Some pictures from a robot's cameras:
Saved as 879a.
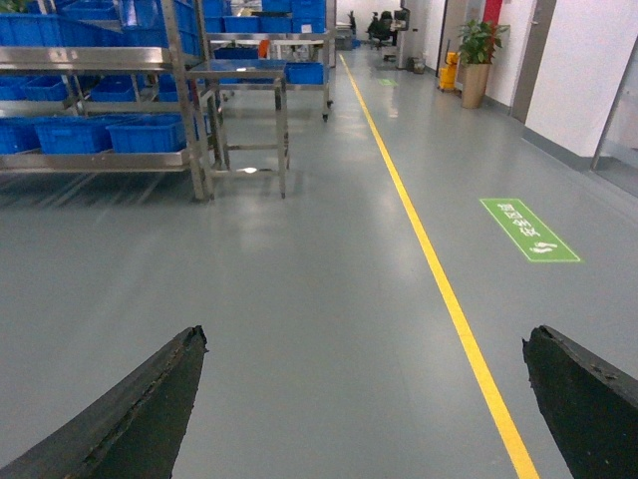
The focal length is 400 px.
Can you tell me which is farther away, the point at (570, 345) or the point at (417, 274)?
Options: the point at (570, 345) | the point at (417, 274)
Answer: the point at (417, 274)
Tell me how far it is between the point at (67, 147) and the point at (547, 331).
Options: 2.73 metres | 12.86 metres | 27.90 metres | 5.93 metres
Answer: 2.73 metres
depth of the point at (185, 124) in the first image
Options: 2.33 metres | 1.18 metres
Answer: 2.33 metres
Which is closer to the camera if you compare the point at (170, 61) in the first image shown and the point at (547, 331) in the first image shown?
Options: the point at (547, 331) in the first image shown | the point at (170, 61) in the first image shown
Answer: the point at (547, 331) in the first image shown
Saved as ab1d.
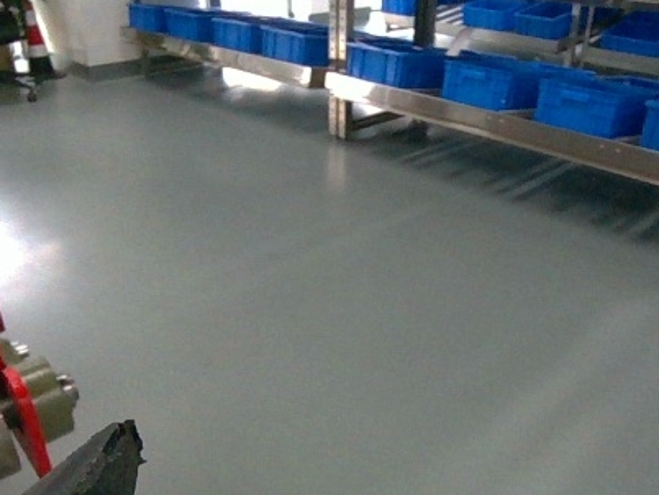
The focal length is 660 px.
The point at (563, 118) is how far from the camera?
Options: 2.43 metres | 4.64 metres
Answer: 2.43 metres
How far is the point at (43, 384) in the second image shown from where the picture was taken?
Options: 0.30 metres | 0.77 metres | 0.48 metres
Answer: 0.48 metres
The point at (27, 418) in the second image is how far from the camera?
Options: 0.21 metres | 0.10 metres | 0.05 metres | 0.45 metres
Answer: 0.45 metres
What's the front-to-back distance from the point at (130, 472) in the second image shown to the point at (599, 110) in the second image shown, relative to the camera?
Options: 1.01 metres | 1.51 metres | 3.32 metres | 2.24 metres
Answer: 2.24 metres
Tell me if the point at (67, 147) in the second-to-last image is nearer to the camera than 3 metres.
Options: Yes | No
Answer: Yes
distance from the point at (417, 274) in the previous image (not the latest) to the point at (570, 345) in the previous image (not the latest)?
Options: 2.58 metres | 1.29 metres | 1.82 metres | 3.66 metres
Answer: 1.82 metres
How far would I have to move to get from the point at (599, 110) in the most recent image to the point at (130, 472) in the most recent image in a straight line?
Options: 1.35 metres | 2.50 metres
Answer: 2.50 metres
